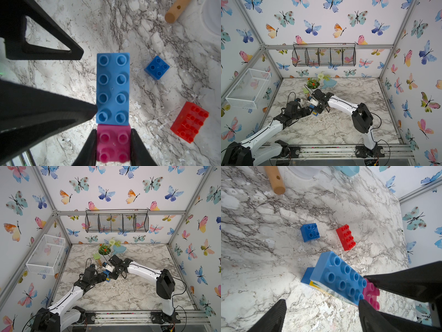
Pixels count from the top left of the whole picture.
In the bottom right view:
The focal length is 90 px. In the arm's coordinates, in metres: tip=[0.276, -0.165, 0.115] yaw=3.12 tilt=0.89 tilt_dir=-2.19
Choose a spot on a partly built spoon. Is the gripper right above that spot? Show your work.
Partly built spoon: at (338, 276)
Going straight down, the gripper lands at: (290, 289)
Offset right in the image ~ 0.007 m
Offset up in the image ~ 0.024 m
Image right, in the arm's axes = (cos(yaw), sin(yaw)) = (cos(3.12), sin(3.12)) = (-1.000, 0.022)
Image up, in the arm's axes = (-sin(yaw), cos(yaw)) = (-0.022, -1.000)
Move = offset right * image right + offset up * image up = 0.007 * (-1.000, 0.022) + 0.024 * (-0.022, -1.000) = (-0.008, -0.024) m
Target = tip + move = (0.276, -0.165) + (-0.008, -0.024) = (0.268, -0.189) m
Length of the move = sqrt((-0.008)**2 + (-0.024)**2) = 0.025 m
Lined up (within 0.02 m)? 0.025 >= 0.02, so no
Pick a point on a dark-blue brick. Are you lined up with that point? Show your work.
Dark-blue brick: at (310, 232)
Going straight down, the gripper lands at: (290, 289)
Offset right in the image ~ 0.027 m
Offset up in the image ~ 0.106 m
Image right, in the arm's axes = (cos(yaw), sin(yaw)) = (cos(3.12), sin(3.12)) = (-1.000, 0.022)
Image up, in the arm's axes = (-sin(yaw), cos(yaw)) = (-0.022, -1.000)
Move = offset right * image right + offset up * image up = 0.027 * (-1.000, 0.022) + 0.106 * (-0.022, -1.000) = (-0.029, -0.105) m
Target = tip + move = (0.276, -0.165) + (-0.029, -0.105) = (0.247, -0.270) m
Length of the move = sqrt((-0.029)**2 + (-0.105)**2) = 0.109 m
Lined up (within 0.02 m)? 0.109 >= 0.02, so no
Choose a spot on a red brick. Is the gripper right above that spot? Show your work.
Red brick: at (346, 237)
Going straight down, the gripper lands at: (290, 289)
Offset right in the image ~ 0.137 m
Offset up in the image ~ 0.117 m
Image right, in the arm's axes = (cos(yaw), sin(yaw)) = (cos(3.12), sin(3.12)) = (-1.000, 0.022)
Image up, in the arm's axes = (-sin(yaw), cos(yaw)) = (-0.022, -1.000)
Move = offset right * image right + offset up * image up = 0.137 * (-1.000, 0.022) + 0.117 * (-0.022, -1.000) = (-0.140, -0.114) m
Target = tip + move = (0.276, -0.165) + (-0.140, -0.114) = (0.136, -0.279) m
Length of the move = sqrt((-0.140)**2 + (-0.114)**2) = 0.181 m
Lined up (within 0.02 m)? 0.181 >= 0.02, so no
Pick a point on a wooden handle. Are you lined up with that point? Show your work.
Wooden handle: at (275, 180)
Going straight down, the gripper lands at: (290, 289)
Offset right in the image ~ -0.050 m
Offset up in the image ~ 0.175 m
Image right, in the arm's axes = (cos(yaw), sin(yaw)) = (cos(3.12), sin(3.12)) = (-1.000, 0.022)
Image up, in the arm's axes = (-sin(yaw), cos(yaw)) = (-0.022, -1.000)
Move = offset right * image right + offset up * image up = -0.050 * (-1.000, 0.022) + 0.175 * (-0.022, -1.000) = (0.046, -0.176) m
Target = tip + move = (0.276, -0.165) + (0.046, -0.176) = (0.322, -0.341) m
Length of the move = sqrt(0.046**2 + (-0.176)**2) = 0.182 m
Lined up (within 0.02 m)? 0.182 >= 0.02, so no
